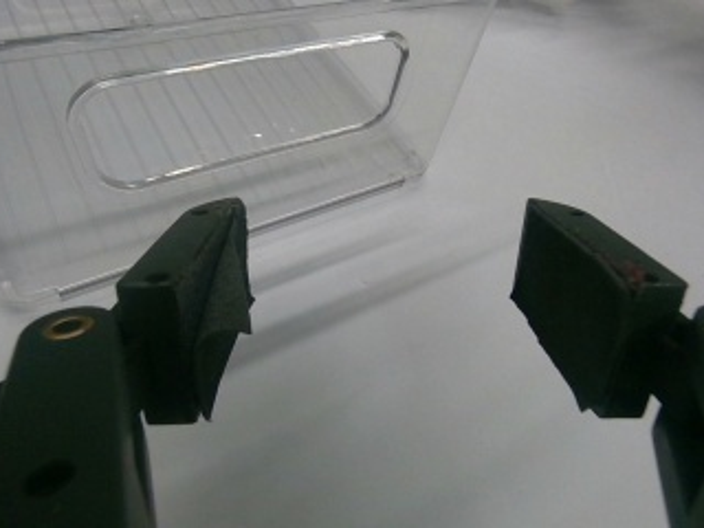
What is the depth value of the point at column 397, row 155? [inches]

The camera is 7.5 in from the point at column 397, row 155.

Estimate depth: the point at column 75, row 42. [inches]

I'd estimate 3.5 in.

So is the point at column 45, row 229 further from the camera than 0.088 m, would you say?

Yes

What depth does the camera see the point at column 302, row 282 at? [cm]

The depth is 16.0 cm.

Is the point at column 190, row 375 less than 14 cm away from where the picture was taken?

Yes

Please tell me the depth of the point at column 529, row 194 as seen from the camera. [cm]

Estimated at 20.4 cm.

